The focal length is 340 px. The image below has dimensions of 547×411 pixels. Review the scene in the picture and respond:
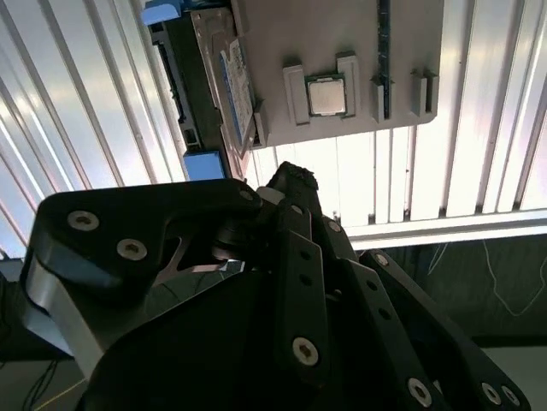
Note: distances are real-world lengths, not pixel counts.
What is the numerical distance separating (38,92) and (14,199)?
14.6 centimetres

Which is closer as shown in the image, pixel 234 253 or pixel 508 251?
pixel 234 253

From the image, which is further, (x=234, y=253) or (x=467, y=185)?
(x=467, y=185)

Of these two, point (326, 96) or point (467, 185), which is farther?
point (467, 185)

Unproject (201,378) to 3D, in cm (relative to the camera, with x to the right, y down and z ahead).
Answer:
(-1.3, 3.1, 6.0)

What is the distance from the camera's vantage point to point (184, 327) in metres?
0.07

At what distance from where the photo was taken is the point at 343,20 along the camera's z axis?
0.28 meters

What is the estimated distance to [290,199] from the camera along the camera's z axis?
0.13 meters

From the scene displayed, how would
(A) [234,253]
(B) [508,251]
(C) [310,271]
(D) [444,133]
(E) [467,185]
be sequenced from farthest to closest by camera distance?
(B) [508,251] > (E) [467,185] > (D) [444,133] > (A) [234,253] > (C) [310,271]

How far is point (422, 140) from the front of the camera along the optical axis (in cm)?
34.3

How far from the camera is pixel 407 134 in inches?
13.41

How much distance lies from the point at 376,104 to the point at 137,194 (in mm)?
261

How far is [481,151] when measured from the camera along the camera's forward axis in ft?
1.14

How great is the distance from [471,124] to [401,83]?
9.0 centimetres

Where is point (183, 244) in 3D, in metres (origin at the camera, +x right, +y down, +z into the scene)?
(-0.026, 0.012, 0.101)

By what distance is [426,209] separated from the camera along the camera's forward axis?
1.264 feet

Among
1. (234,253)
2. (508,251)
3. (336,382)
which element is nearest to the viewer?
(336,382)

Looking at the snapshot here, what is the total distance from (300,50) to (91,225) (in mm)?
268

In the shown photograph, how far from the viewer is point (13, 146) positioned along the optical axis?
364 mm

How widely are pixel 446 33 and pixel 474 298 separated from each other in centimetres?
160.5

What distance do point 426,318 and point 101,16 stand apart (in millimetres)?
340

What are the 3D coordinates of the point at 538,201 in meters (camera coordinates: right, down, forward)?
(0.298, -0.001, 0.374)

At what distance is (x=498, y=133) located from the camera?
0.34 meters
